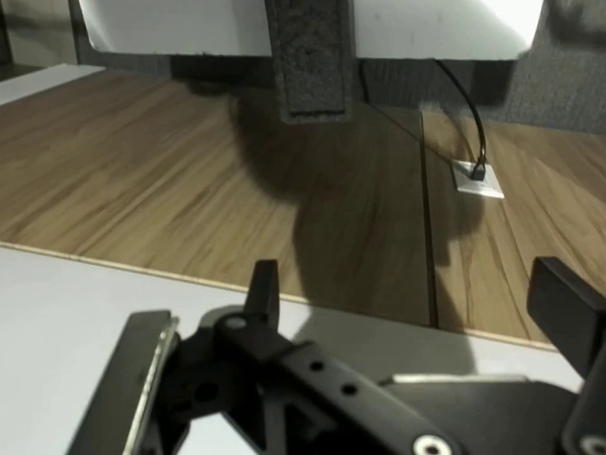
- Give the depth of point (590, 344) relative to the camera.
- Close to 12.3cm.
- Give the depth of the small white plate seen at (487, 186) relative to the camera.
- Close to 79.9cm.
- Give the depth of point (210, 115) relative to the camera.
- Close to 106.7cm.
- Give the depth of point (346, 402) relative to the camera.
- Close to 8.1cm.
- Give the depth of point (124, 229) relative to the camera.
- Close to 63.2cm.
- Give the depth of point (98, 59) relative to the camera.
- Close to 139.9cm.
